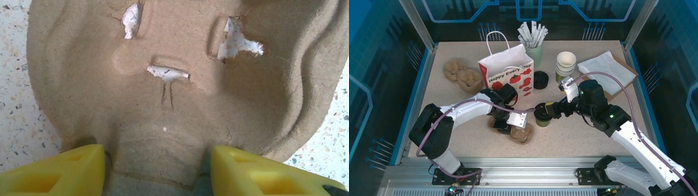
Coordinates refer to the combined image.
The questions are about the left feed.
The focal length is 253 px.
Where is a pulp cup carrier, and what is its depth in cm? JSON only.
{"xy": [193, 40], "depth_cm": 12.4}
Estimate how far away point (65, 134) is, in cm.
8.5
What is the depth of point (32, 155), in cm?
13.5
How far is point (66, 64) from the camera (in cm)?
8.7
